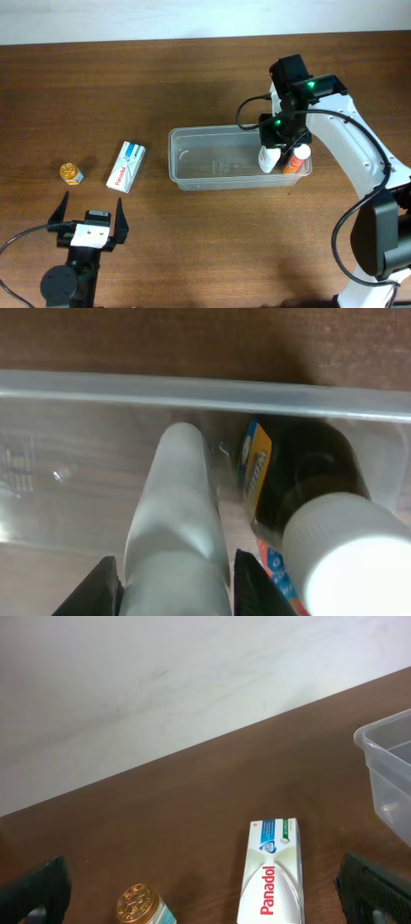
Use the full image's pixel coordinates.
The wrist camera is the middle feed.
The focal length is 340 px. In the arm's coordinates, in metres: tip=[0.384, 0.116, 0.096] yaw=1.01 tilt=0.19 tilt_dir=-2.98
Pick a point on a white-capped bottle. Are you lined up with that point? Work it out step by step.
White-capped bottle: pixel (349, 555)
Where the gripper would land: (186, 460)
Offset right in the picture ≈ 0.043 m
Offset up in the picture ≈ 0.018 m, after correcting for the viewing angle (in raw pixels, the point is below the landing spot)
Picture right, in the arm's axes = (cos(yaw), sin(yaw)) = (cos(1.01), sin(1.01)) = (0.532, 0.847)
Picture up, in the arm's axes = (-sin(yaw), cos(yaw)) = (-0.847, 0.532)
Move = offset right · picture right + offset up · picture up = 0.043 · (0.532, 0.847) + 0.018 · (-0.847, 0.532) = (0.008, 0.046) m
Target = tip + move = (0.384, 0.116) + (0.008, 0.046) = (0.392, 0.162) m
Distance to move = √(0.008² + 0.046²) = 0.047 m
Lined up (within 0.02 m)? 0.047 ≥ 0.02, so no
